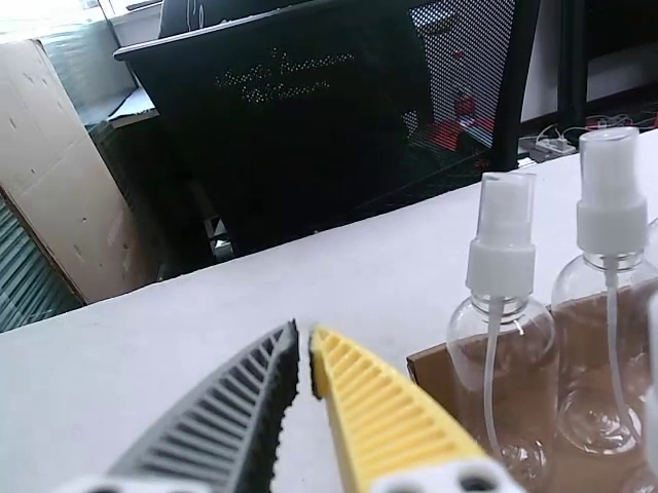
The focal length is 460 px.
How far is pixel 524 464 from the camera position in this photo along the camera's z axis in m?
0.222

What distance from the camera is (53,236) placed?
1.043m

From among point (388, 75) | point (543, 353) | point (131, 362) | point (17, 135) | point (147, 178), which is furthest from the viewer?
point (147, 178)

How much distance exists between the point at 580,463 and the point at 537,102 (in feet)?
7.289

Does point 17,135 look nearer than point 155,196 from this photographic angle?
Yes

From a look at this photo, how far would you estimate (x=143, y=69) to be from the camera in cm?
51.2

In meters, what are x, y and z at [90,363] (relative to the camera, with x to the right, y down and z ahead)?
(-0.203, 0.098, 0.395)

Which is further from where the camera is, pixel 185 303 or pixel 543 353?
pixel 185 303

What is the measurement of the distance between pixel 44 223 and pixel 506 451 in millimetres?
1087

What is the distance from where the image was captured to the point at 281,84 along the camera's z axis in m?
0.558

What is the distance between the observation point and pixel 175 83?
20.97 inches

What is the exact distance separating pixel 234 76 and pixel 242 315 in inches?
11.71

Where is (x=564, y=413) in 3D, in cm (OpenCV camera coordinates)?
(12.1, 8.5, 24.0)

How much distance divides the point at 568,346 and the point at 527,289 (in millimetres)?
68

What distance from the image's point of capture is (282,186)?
2.165 ft

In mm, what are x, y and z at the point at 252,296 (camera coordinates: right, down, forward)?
(-70, 44, 414)

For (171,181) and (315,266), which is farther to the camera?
(171,181)

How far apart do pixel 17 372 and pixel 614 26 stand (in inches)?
90.37

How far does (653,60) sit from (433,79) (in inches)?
79.94

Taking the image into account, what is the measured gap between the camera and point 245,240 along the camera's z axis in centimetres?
71.4

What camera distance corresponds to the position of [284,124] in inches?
23.52

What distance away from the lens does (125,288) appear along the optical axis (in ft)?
4.156

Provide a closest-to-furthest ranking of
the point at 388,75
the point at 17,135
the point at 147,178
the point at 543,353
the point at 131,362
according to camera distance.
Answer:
1. the point at 543,353
2. the point at 131,362
3. the point at 388,75
4. the point at 17,135
5. the point at 147,178
